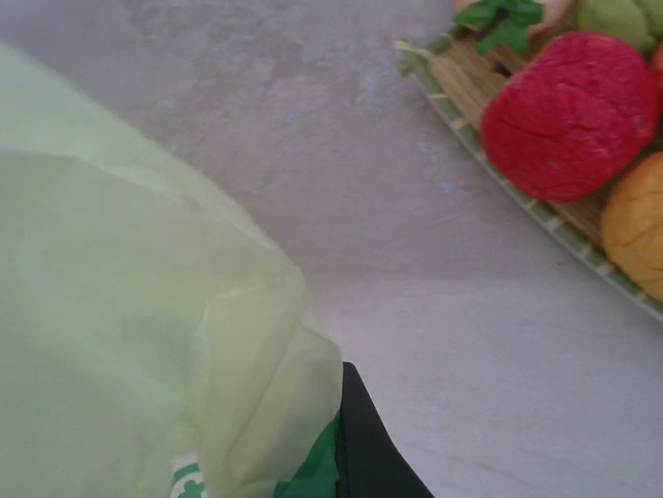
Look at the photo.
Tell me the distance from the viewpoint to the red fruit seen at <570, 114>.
Roughly 15.3 centimeters from the viewpoint.
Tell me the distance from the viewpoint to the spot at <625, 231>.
Roughly 16.1 centimeters from the viewpoint.
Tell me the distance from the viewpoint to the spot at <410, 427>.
Roughly 20.1 centimeters from the viewpoint.
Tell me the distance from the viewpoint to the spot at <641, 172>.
Roughly 15.9 centimeters from the viewpoint.
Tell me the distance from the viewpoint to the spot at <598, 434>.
Roughly 18.2 centimeters from the viewpoint.
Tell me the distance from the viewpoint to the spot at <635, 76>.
Roughly 15.3 centimeters from the viewpoint.
